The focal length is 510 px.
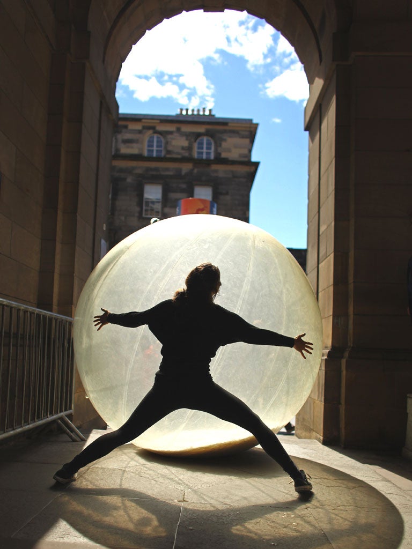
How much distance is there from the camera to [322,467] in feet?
16.6

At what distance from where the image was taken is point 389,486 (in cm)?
451

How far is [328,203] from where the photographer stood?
24.5 ft

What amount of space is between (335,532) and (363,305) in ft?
12.3

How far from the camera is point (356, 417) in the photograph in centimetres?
634

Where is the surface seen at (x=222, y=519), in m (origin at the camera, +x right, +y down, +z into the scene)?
(0.11, 1.63, 3.38)

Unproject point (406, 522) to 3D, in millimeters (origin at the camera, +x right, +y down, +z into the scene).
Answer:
(1393, 1725, 3521)

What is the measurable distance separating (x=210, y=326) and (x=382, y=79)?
494 centimetres

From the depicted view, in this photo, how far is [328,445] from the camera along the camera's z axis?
6.48 meters

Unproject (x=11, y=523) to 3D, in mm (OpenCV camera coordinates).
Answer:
(-1204, 1543, 3145)

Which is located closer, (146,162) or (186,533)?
(186,533)

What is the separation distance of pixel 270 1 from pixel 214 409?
25.8ft

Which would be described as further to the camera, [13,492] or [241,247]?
[241,247]

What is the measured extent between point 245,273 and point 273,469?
6.11 feet

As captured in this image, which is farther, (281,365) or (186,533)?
(281,365)

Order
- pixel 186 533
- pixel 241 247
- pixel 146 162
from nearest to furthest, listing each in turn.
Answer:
pixel 186 533 < pixel 241 247 < pixel 146 162

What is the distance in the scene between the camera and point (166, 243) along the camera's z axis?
4574 mm

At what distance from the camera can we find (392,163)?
22.2ft

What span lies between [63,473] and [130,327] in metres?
1.23

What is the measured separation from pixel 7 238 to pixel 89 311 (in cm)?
191

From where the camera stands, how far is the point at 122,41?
9.20 meters

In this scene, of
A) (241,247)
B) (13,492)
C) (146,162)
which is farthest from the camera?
(146,162)

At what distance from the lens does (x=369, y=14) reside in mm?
7035
